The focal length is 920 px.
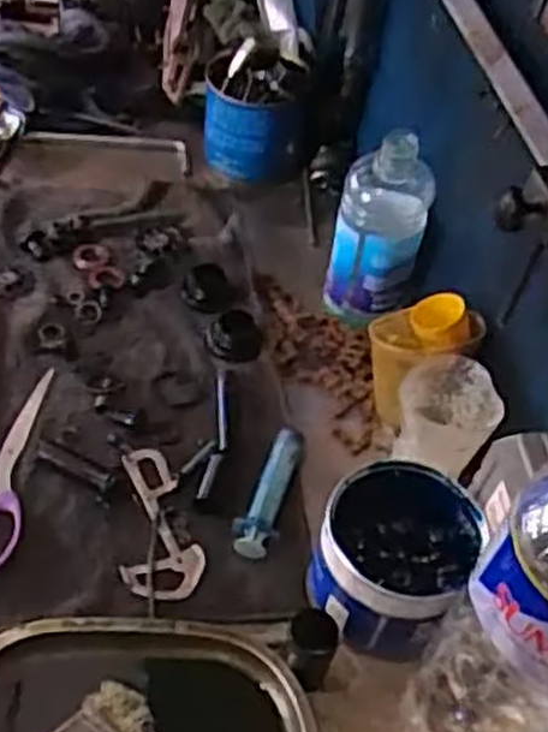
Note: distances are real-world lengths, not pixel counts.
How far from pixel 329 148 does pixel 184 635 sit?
550 millimetres

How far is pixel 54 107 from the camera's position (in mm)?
962

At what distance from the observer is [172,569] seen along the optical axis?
634mm

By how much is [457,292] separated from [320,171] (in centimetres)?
29.3

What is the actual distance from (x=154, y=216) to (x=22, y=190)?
0.132 m

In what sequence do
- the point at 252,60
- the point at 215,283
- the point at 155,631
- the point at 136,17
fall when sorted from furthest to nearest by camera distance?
1. the point at 136,17
2. the point at 252,60
3. the point at 215,283
4. the point at 155,631

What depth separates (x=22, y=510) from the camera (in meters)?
0.644

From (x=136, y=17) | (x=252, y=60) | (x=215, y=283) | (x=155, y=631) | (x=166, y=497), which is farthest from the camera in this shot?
(x=136, y=17)

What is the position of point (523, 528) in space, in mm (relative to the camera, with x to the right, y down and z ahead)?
(109, 73, 413)

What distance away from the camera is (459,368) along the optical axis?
2.232ft

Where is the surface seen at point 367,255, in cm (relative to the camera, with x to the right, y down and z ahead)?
(7.4, -8.7, 77.1)

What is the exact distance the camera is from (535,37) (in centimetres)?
62.0

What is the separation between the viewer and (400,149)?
73.6 centimetres

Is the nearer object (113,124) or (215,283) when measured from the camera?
(215,283)

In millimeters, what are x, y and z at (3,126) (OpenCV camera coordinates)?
(-273, -238, 932)

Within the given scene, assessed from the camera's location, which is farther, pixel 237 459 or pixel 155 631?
pixel 237 459

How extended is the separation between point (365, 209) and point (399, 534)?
268mm

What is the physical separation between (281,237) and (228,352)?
0.169m

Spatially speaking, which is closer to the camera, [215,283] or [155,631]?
[155,631]

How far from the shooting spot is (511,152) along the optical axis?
0.657 metres

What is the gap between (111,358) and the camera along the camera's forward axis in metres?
0.759

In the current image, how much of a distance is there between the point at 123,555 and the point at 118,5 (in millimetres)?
672

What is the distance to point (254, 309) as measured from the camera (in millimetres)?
815
